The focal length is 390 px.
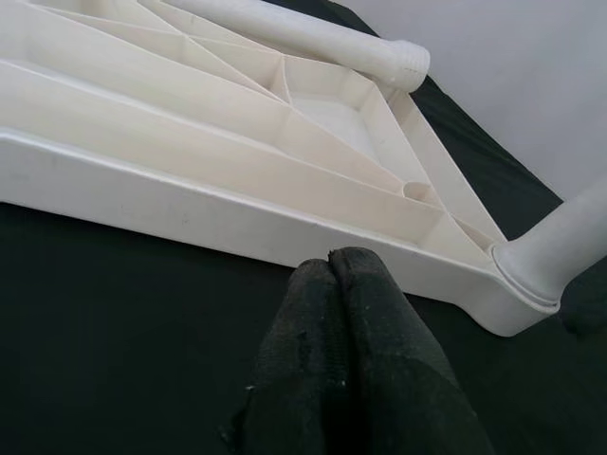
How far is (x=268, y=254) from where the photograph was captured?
0.196 m

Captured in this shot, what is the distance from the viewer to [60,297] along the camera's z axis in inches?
5.84

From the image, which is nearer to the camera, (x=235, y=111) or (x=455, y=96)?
(x=235, y=111)

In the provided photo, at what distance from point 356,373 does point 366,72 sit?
1.288 ft

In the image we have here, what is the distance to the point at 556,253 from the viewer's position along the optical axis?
0.754 feet

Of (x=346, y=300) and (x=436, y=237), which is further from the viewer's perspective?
(x=436, y=237)

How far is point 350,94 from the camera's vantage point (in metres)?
0.412

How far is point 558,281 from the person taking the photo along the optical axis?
0.237 meters

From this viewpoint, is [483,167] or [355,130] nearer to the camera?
[355,130]

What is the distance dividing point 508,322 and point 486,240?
56 mm

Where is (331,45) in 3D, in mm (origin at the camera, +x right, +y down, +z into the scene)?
(24, -180, 384)

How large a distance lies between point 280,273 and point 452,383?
149mm

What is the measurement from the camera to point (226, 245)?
18.9 cm

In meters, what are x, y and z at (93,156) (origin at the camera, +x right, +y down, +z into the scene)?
(-0.083, -0.027, 0.149)

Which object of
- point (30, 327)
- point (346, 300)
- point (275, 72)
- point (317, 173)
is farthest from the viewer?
point (275, 72)

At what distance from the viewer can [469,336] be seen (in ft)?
0.825

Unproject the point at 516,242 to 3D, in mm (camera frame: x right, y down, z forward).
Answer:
(135, 10, 250)

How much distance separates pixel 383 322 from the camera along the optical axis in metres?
0.065

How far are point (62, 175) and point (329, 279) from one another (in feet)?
0.414

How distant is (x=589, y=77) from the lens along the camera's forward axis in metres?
0.564

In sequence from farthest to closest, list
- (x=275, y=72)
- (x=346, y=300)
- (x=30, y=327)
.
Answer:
(x=275, y=72) > (x=30, y=327) > (x=346, y=300)

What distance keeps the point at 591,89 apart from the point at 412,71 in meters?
0.347

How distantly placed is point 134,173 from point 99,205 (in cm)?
2.4
